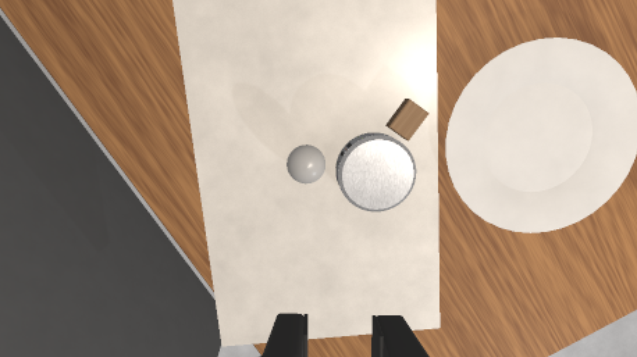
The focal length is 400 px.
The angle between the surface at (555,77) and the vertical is 71 deg.
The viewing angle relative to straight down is 14 deg.
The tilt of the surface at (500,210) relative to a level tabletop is 10 deg.
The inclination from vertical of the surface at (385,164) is 90 deg.
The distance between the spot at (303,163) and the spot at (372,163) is 73 millimeters.
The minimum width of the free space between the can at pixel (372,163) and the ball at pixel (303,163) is 13 millimeters.
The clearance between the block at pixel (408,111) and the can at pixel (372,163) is 6 millimeters.
